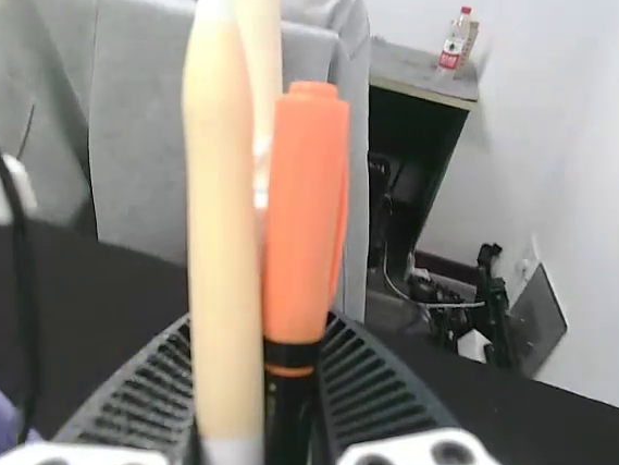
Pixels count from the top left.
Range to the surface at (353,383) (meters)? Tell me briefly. Relative to the camera, the surface at (353,383) sits at a depth of 0.093 m.
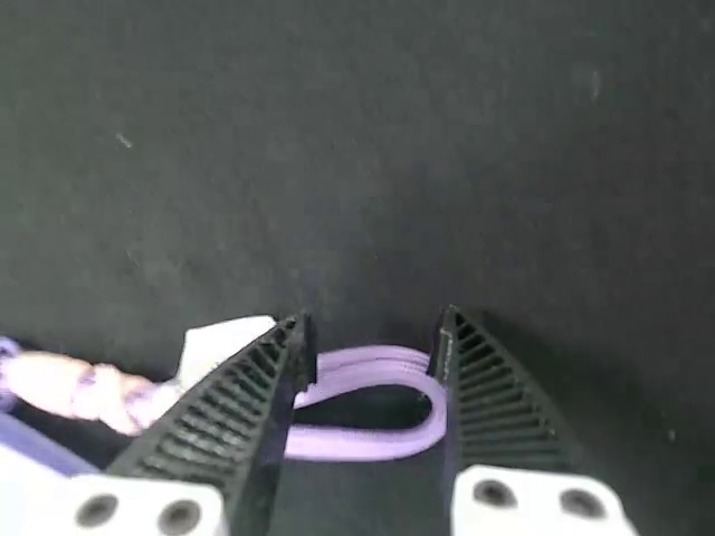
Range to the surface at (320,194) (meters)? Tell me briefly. Relative to the camera, the surface at (320,194) sits at a depth of 0.157 m.
